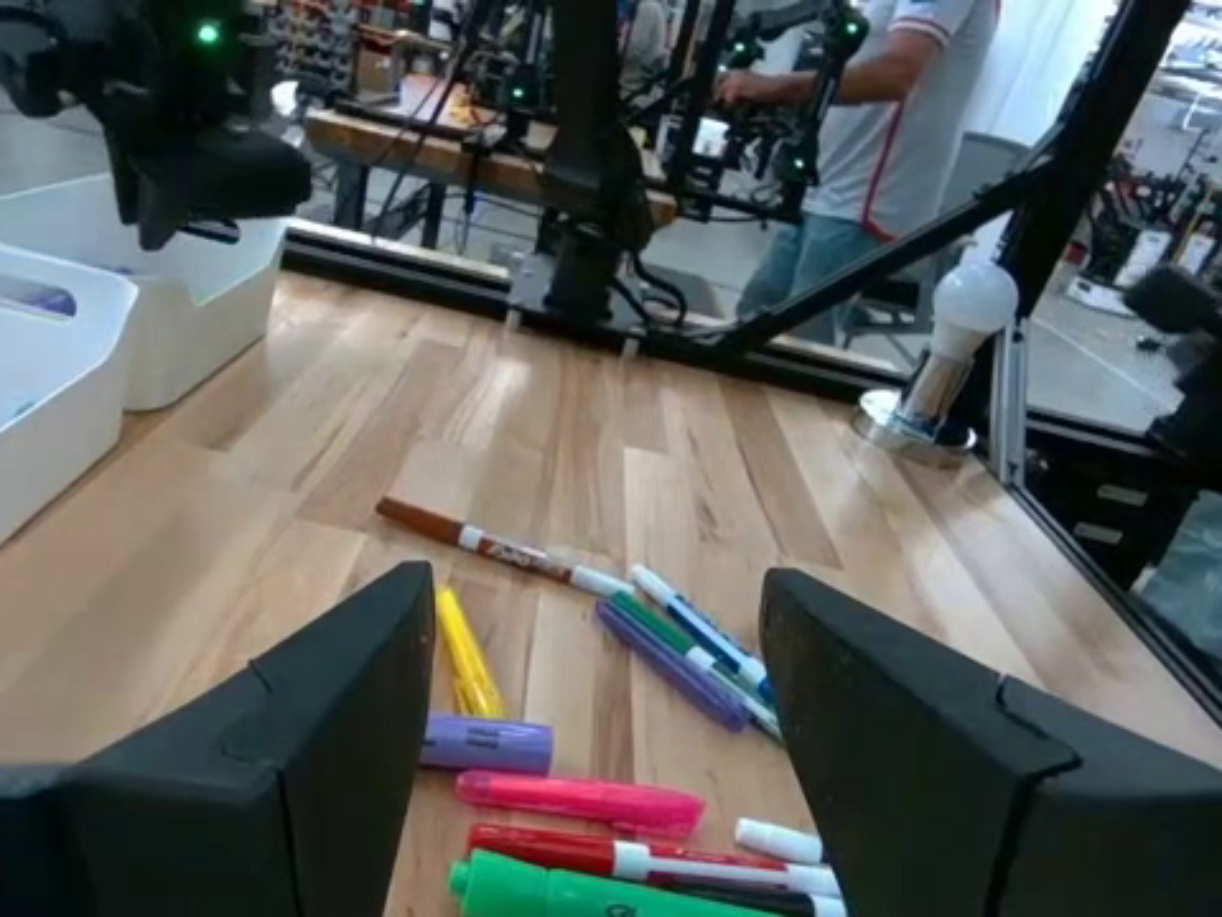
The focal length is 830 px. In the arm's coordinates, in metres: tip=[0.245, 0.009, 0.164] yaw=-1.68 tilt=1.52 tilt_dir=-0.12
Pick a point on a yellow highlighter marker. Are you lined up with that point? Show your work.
Yellow highlighter marker: at (479, 701)
Where the gripper would land if lowered vertically: below the picture
Error right in the picture ≈ -0.002 m
Error up in the picture ≈ 0.162 m
Picture right, in the arm's axes = (cos(yaw), sin(yaw)) = (cos(-1.68), sin(-1.68)) = (-0.109, -0.994)
Picture up, in the arm's axes = (-sin(yaw), cos(yaw)) = (0.994, -0.109)
Move = error right × picture right + error up × picture up = -0.002 × (-0.109, -0.994) + 0.162 × (0.994, -0.109) = (0.161, -0.016) m
New position = tip + move = (0.245, 0.009) + (0.161, -0.016) = (0.406, -0.007) m
Distance to move = √(0.161² + (-0.016)²) = 0.162 m
Lined up (within 0.02 m)? 0.162 ≥ 0.02, so no
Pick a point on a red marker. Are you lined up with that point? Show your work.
Red marker: at (627, 862)
Where the gripper would land if lowered vertically: below the picture
Error right in the picture ≈ 0.051 m
Error up in the picture ≈ 0.099 m
Picture right, in the arm's axes = (cos(yaw), sin(yaw)) = (cos(-1.68), sin(-1.68)) = (-0.109, -0.994)
Picture up, in the arm's axes = (-sin(yaw), cos(yaw)) = (0.994, -0.109)
Move = error right × picture right + error up × picture up = 0.051 × (-0.109, -0.994) + 0.099 × (0.994, -0.109) = (0.093, -0.061) m
New position = tip + move = (0.245, 0.009) + (0.093, -0.061) = (0.338, -0.052) m
Distance to move = √(0.093² + (-0.061)²) = 0.111 m
Lined up (within 0.02 m)? 0.111 ≥ 0.02, so no
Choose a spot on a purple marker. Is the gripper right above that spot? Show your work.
Purple marker: at (668, 661)
Where the gripper would land if lowered vertically: below the picture
Error right in the picture ≈ 0.079 m
Error up in the picture ≈ 0.207 m
Picture right, in the arm's axes = (cos(yaw), sin(yaw)) = (cos(-1.68), sin(-1.68)) = (-0.109, -0.994)
Picture up, in the arm's axes = (-sin(yaw), cos(yaw)) = (0.994, -0.109)
Move = error right × picture right + error up × picture up = 0.079 × (-0.109, -0.994) + 0.207 × (0.994, -0.109) = (0.197, -0.101) m
New position = tip + move = (0.245, 0.009) + (0.197, -0.101) = (0.442, -0.092) m
Distance to move = √(0.197² + (-0.101)²) = 0.221 m
Lined up (within 0.02 m)? 0.221 ≥ 0.02, so no
